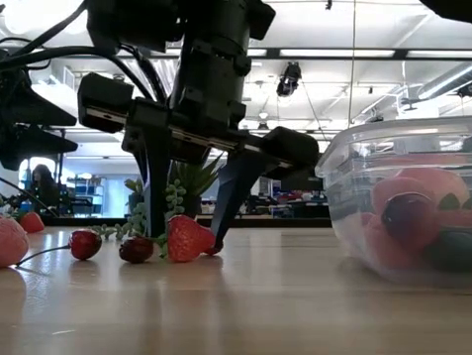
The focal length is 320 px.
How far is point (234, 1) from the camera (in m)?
0.27
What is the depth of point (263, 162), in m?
0.24
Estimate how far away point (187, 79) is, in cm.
24.4
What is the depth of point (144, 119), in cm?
21.0
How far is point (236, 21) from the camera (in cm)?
26.2
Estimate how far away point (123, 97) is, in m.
0.21
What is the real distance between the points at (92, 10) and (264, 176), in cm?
19.7
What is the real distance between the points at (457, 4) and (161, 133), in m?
0.37
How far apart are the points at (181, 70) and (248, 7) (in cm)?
8.8
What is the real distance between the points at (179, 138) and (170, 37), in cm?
8.7
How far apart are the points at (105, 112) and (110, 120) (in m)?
0.03
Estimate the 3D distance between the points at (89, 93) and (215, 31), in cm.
11.3
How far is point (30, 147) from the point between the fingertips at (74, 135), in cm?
6.5
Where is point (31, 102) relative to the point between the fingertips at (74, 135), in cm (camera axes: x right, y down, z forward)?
-3.1, -3.3, -4.7
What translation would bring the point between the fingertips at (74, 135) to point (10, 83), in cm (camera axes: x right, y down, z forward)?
-4.1, -4.9, -7.0
